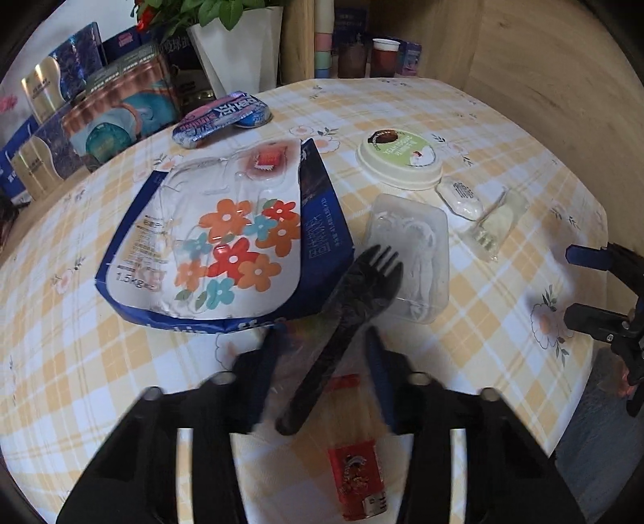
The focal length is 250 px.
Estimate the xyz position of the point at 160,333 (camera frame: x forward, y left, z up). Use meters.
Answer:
(0.133, 0.104, -0.042)

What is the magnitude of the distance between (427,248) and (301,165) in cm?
10.5

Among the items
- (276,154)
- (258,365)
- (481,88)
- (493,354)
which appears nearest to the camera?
(258,365)

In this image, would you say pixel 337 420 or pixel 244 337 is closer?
pixel 337 420

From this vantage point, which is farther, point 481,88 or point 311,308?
point 481,88

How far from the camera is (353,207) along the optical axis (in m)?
0.188

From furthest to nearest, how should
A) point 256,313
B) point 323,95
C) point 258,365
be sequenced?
point 323,95 > point 256,313 > point 258,365

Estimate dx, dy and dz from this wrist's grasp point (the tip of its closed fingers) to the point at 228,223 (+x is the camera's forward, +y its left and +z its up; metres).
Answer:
(0.000, 0.051, 0.060)

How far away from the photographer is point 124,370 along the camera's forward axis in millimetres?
117

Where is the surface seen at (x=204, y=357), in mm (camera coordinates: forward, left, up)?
(128, 68, -53)

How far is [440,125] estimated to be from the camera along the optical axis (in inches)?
11.31

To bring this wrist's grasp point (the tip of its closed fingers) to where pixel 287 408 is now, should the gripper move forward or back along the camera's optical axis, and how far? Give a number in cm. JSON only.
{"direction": "back", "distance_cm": 2.3}

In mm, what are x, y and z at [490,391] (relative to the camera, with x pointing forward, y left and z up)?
(62, -58, -42)

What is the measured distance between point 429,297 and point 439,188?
0.358ft

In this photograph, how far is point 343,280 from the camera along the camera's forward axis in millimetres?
116

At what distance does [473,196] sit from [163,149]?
1.181 feet

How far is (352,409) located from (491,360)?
96 mm

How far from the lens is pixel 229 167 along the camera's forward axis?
15.9cm

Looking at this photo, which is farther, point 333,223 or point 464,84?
point 464,84

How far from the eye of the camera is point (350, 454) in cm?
9.4

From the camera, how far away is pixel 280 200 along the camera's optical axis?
0.456 ft

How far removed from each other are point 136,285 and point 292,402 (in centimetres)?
9.9

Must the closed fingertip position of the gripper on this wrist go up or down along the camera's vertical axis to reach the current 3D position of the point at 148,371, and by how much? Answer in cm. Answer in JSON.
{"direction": "down", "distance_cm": 3.1}

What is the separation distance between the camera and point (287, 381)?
122 mm

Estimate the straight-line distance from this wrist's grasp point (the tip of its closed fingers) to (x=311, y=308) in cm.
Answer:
2.3

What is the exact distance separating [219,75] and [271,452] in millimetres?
501

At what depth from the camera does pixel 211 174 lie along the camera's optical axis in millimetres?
155
